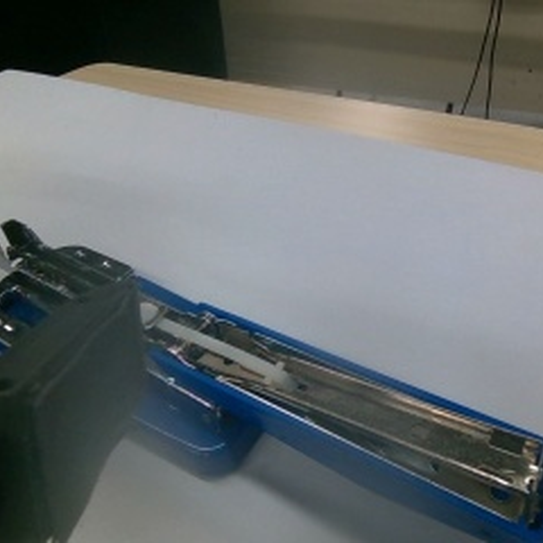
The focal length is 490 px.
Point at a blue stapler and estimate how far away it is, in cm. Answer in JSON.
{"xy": [243, 383], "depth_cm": 13.7}
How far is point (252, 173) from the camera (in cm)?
29.0
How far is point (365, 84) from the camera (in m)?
1.387
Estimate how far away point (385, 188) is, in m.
0.265
